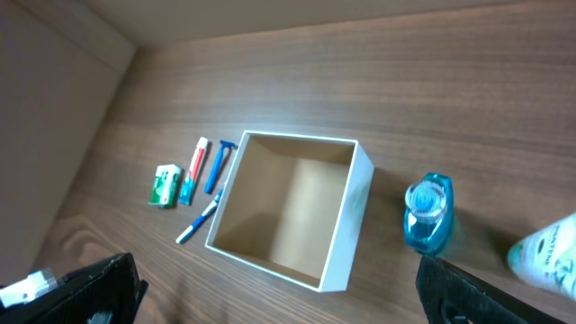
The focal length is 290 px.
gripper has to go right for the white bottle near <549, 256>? Yes.
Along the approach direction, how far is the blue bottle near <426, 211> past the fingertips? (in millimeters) About 130 mm.
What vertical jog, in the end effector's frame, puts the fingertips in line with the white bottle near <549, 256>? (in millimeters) 85 mm down.
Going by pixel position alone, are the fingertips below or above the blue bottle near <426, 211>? Below.
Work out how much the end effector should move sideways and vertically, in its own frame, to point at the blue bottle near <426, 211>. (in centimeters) 11.5 cm to the right, 6.7 cm down.
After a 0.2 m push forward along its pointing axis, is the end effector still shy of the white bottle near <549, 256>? No.
